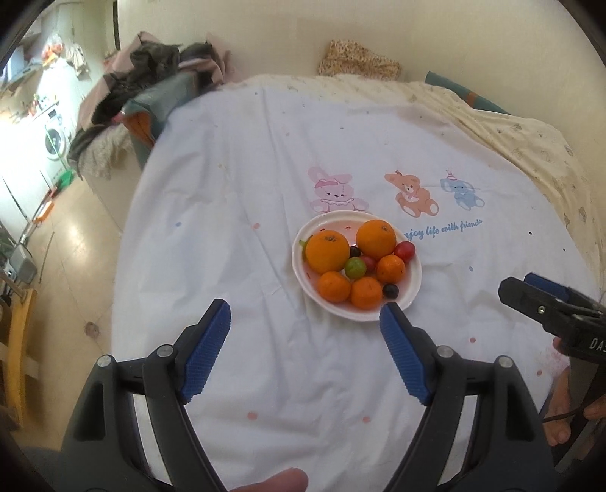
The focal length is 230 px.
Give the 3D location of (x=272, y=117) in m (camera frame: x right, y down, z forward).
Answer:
(-0.090, -0.347, 0.576)

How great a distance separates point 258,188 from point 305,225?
0.128 meters

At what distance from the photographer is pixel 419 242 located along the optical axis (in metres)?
0.377

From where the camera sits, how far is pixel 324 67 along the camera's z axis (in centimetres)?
124.9

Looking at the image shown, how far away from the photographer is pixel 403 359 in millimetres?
79

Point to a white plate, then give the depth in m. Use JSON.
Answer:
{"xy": [415, 282], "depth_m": 0.312}

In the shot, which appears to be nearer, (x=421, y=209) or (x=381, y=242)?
(x=381, y=242)

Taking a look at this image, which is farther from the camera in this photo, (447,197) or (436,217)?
(447,197)

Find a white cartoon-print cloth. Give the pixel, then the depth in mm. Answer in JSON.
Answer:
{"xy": [264, 189], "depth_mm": 421}

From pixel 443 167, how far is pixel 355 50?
48.79 inches

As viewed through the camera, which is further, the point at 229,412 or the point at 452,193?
the point at 452,193

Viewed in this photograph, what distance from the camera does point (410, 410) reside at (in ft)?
0.666

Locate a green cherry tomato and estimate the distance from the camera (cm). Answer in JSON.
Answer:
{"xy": [355, 268], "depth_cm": 30.4}

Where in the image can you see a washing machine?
(54, 136)

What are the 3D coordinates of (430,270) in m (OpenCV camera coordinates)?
(0.205, 0.045, 0.341)

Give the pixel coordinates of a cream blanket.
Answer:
(511,128)

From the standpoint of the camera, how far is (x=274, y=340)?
0.833 feet

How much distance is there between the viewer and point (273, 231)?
14.39 inches

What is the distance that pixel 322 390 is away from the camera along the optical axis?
0.739 ft

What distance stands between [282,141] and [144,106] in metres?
0.328

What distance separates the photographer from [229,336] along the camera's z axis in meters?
0.244

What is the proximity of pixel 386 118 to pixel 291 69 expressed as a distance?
97.7 cm
